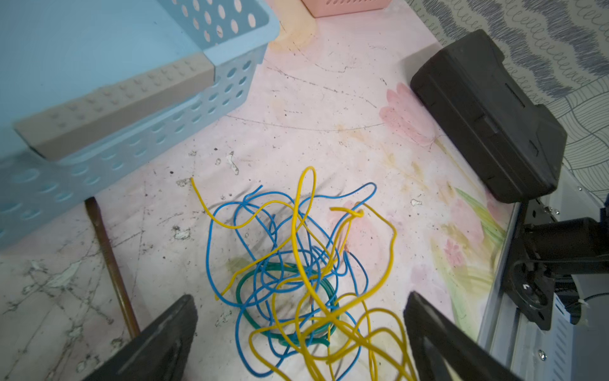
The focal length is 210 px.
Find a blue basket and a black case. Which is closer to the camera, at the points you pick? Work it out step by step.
Blue basket: pixel (75, 45), depth ≈ 16.9 cm
Black case: pixel (508, 137), depth ≈ 28.0 cm
Compare the depths: 16.9 < 28.0
Answer: blue basket
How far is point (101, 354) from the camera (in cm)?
12.2
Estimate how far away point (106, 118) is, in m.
0.089
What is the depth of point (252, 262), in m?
0.168
